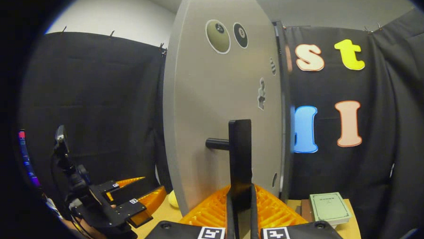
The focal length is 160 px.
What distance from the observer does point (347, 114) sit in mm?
552

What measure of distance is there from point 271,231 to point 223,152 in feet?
0.355

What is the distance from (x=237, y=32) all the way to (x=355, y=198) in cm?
105.8

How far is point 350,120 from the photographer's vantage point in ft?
1.774

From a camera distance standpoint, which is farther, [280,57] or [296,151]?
[296,151]

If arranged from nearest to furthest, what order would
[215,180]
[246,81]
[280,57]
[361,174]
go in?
1. [215,180]
2. [246,81]
3. [280,57]
4. [361,174]

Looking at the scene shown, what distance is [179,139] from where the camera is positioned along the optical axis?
0.118 meters

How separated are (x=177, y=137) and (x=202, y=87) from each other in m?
0.057

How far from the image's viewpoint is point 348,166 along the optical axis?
52.6 centimetres

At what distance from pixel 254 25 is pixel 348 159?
33.05 inches

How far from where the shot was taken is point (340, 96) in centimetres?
57.7

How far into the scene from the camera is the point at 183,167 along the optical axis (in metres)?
0.118

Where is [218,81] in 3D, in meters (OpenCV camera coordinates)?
(0.006, -0.045, 0.156)

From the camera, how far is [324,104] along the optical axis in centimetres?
62.4

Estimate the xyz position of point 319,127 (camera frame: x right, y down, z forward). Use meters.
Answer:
(0.551, 0.044, 0.637)

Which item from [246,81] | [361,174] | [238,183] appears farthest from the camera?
[361,174]

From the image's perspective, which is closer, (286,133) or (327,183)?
(286,133)

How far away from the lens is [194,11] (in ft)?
0.394

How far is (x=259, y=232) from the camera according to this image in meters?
0.062

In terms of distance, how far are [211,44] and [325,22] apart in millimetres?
1145

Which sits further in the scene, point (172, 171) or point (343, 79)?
point (343, 79)

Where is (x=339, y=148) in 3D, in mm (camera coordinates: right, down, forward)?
(657, 177, 566)

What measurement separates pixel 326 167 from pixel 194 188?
0.812 m
